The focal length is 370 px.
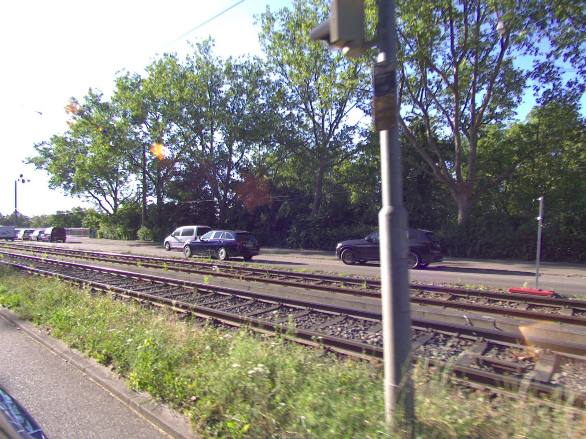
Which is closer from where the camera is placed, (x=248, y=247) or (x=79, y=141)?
(x=248, y=247)

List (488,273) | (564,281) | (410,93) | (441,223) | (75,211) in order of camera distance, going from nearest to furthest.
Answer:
(410,93), (564,281), (488,273), (441,223), (75,211)

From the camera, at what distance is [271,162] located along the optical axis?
40394 millimetres

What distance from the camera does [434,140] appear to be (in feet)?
79.2

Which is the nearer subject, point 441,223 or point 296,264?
point 296,264

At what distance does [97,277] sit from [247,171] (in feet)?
77.9

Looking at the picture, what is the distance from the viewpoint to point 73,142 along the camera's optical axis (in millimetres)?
47404

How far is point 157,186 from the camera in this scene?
4052 centimetres

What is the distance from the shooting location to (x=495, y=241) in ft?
59.4

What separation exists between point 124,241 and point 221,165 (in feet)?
56.3

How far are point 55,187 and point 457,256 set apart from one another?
40.4 metres

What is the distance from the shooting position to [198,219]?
34078mm

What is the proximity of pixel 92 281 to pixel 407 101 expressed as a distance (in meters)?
11.2

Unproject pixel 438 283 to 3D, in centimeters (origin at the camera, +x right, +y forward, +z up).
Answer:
(419, 1050, -180)

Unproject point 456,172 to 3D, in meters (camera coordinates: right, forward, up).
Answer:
(8.71, 19.36, 2.41)

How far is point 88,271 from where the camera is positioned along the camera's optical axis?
12.6m

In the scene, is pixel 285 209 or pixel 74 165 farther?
pixel 74 165

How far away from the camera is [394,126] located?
2.10 m

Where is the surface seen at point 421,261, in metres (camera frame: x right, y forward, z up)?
(5.17, 14.72, -1.66)

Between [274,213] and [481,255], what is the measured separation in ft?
50.2

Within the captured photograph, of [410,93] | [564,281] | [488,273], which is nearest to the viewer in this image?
[410,93]

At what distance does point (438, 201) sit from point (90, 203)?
42990mm

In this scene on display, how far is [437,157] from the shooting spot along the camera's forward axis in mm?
22487
